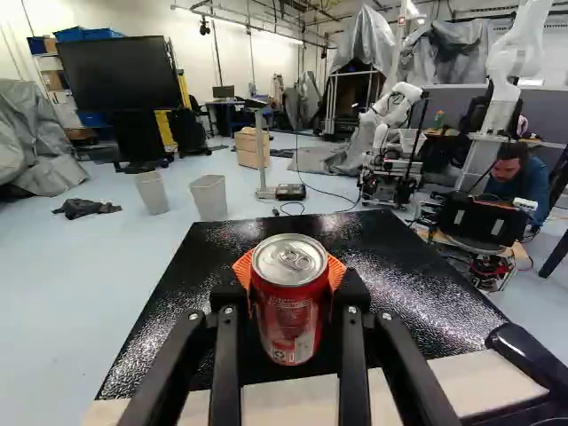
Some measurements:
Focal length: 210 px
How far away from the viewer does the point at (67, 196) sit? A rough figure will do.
272 cm, roughly.
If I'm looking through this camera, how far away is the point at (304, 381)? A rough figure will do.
Estimated at 21 cm.
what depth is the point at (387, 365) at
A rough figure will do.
It's roughly 11 cm from the lens.
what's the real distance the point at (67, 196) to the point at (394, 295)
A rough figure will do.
Best guess: 395 cm.
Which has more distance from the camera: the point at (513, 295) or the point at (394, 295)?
The point at (513, 295) is more distant.
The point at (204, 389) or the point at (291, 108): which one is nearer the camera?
The point at (204, 389), I think.
